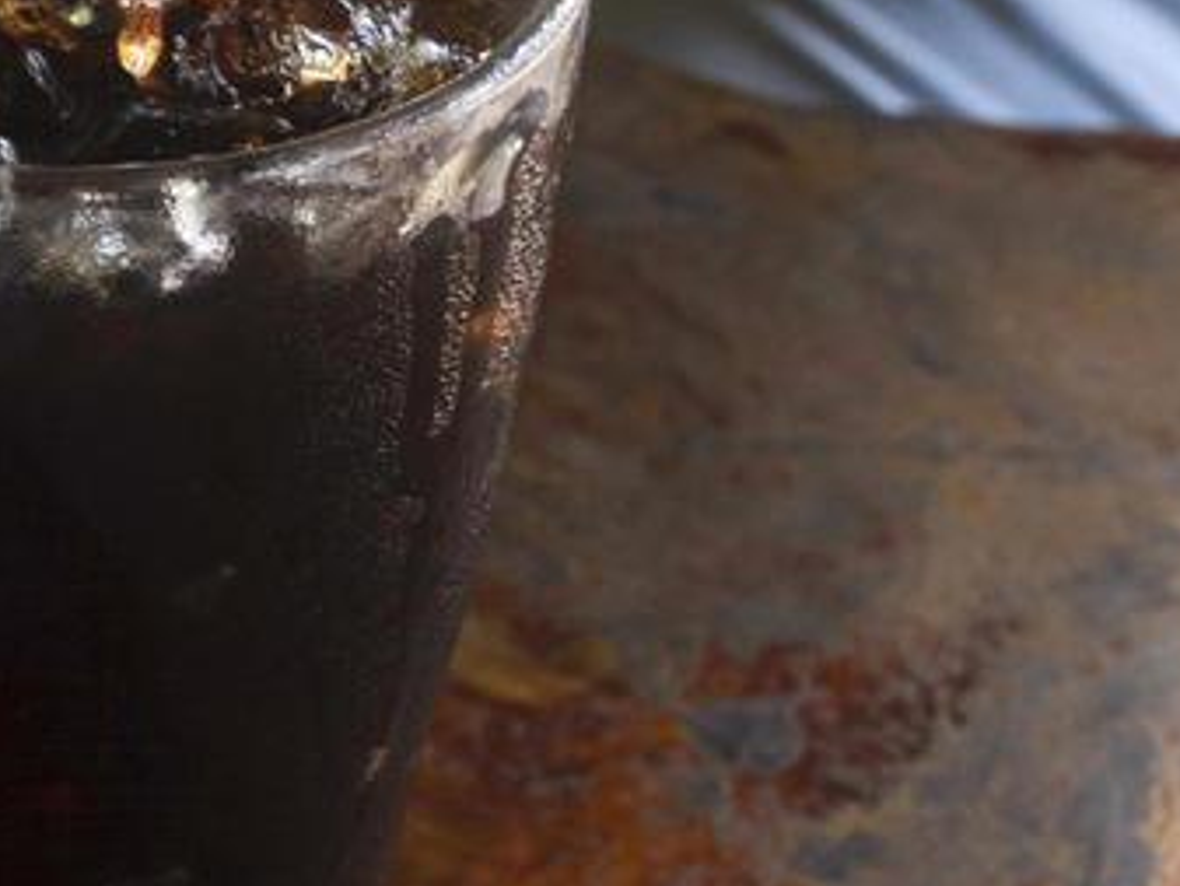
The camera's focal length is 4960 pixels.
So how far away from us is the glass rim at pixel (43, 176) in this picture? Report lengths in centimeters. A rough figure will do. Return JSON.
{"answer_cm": 37}
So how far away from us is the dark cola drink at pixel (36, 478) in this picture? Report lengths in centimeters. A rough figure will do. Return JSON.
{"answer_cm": 39}
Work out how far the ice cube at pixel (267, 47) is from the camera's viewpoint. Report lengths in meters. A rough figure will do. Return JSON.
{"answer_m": 0.41}
